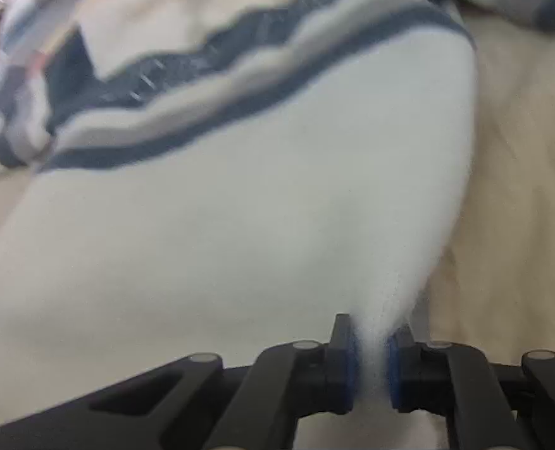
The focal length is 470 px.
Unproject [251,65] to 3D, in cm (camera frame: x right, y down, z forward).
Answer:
(-2.3, -12.1, 34.3)

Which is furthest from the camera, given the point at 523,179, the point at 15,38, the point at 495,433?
the point at 15,38

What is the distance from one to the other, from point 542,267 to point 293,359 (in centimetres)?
17.6

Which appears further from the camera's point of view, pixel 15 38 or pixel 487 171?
pixel 15 38

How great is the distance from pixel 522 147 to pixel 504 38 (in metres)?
0.096

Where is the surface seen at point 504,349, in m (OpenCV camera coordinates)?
(0.109, 0.063, 0.203)

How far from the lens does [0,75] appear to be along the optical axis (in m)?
0.755

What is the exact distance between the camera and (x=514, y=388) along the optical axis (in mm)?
79

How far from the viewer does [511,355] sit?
0.657 feet

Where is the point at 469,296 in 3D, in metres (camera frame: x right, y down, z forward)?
(0.097, 0.038, 0.223)

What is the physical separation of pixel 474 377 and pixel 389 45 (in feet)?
0.664

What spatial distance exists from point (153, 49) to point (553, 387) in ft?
1.654

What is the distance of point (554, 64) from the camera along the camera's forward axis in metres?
0.254

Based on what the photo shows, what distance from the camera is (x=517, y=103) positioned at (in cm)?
25.4

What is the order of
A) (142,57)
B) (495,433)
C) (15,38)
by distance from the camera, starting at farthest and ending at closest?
(15,38) → (142,57) → (495,433)

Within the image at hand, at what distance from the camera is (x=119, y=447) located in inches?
2.38

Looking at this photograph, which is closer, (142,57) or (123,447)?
(123,447)

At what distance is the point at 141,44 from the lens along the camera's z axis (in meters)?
0.504

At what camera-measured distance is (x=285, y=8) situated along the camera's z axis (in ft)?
1.221

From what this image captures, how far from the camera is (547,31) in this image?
0.266 metres

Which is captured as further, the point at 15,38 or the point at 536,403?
the point at 15,38

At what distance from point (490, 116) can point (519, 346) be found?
0.142m

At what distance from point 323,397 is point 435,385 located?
0.024 metres
